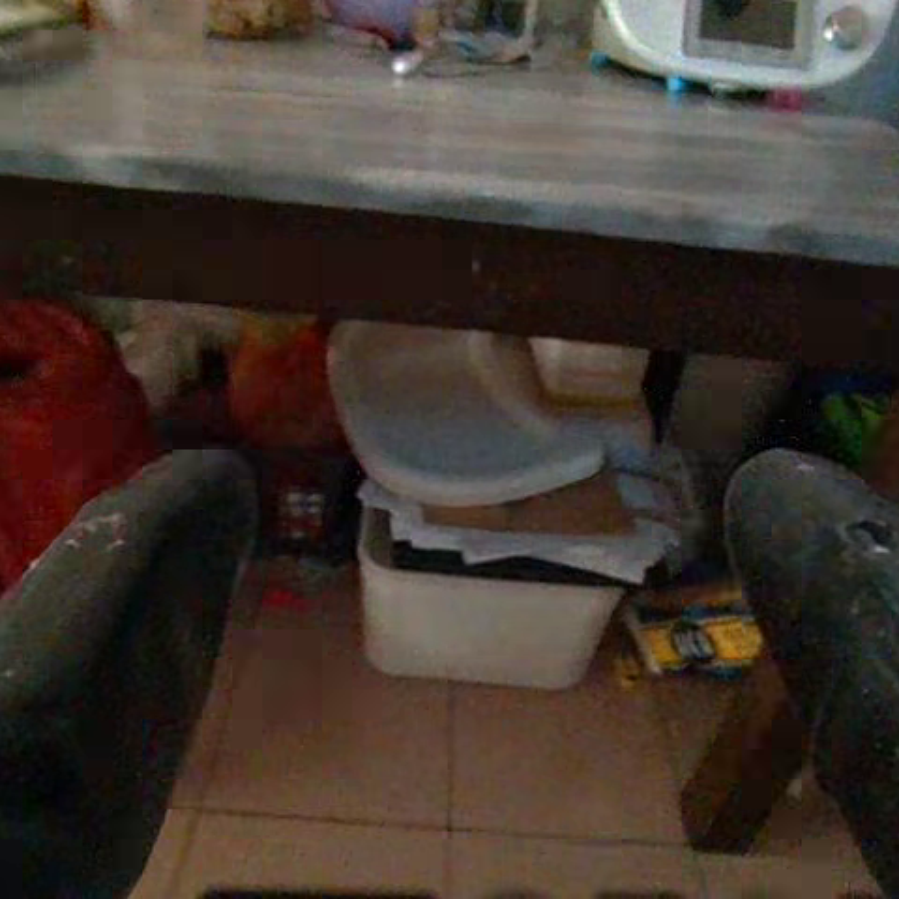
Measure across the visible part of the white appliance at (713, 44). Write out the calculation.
Actual size ~ 25.2 cm
Edges: (594, 44), (879, 44)
Size in pixels = 879 - 594 = 285 px
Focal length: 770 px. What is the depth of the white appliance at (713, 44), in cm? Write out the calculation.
Distance = focal length * actual size / size in pixels = 770 * 25.2 / 285 = 68.1 cm
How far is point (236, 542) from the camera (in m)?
0.10
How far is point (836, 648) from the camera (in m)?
0.07
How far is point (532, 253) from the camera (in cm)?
40.5
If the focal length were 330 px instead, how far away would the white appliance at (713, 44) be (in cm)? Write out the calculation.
Distance = focal length * actual size / size in pixels = 330 * 25.2 / 285 = 29.2 cm
